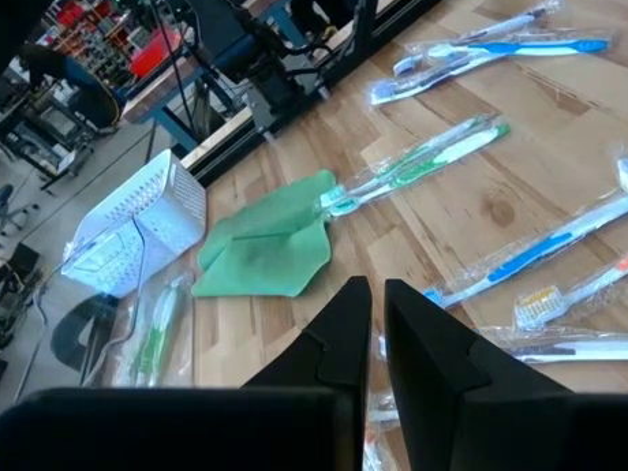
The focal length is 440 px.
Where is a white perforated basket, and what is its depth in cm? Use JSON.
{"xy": [161, 195], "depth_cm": 55.1}
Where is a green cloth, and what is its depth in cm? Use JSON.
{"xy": [264, 253], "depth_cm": 46.1}
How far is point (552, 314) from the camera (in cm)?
26.3
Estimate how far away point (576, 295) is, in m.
0.265
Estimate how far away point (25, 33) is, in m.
0.266
